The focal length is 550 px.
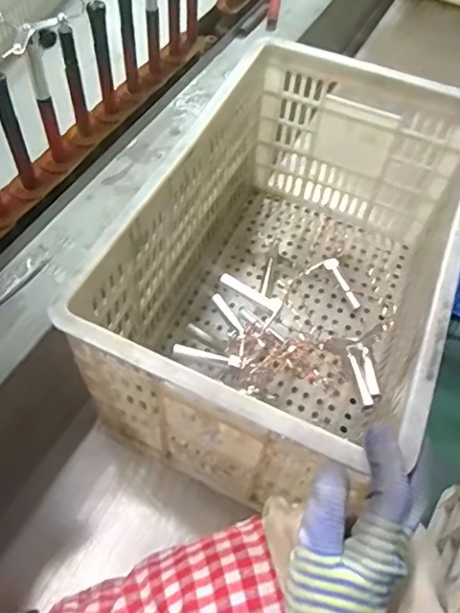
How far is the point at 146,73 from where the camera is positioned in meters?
0.730

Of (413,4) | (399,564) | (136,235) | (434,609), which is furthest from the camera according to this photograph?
(413,4)

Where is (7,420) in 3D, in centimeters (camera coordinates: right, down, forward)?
(-21.9, 11.0, 54.4)

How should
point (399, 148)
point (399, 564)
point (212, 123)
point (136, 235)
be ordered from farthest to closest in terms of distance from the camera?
point (399, 148)
point (212, 123)
point (136, 235)
point (399, 564)

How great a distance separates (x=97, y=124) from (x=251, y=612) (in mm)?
547

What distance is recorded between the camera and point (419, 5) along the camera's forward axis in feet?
4.235

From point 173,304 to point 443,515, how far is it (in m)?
0.869

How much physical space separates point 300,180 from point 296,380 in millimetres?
326

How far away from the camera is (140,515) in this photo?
2.047 feet

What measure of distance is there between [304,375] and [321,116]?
34.8 centimetres

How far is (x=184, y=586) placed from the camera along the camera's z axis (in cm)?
42.7

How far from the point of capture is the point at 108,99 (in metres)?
0.680

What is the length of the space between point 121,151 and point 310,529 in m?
0.501

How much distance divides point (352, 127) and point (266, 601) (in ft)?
1.838

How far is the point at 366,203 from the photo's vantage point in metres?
0.826

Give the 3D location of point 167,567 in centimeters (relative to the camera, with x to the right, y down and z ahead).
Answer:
(-5.0, 20.4, 45.2)

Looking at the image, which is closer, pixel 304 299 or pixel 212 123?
pixel 212 123

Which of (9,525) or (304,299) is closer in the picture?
(9,525)

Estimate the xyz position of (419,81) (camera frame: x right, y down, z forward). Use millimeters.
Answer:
(228, -272, 641)

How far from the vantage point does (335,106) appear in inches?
27.81

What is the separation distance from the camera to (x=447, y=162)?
705 mm

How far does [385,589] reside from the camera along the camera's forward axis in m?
0.360

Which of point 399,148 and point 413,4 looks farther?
point 413,4
